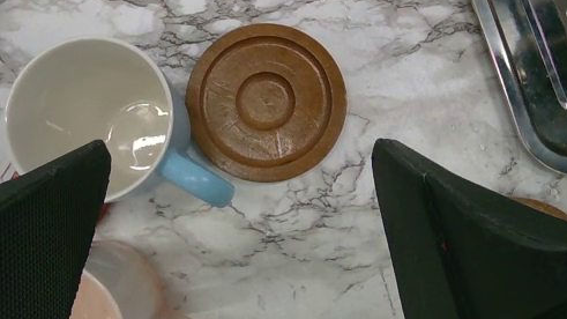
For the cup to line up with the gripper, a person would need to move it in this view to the right.
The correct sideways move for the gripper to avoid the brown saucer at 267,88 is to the left.
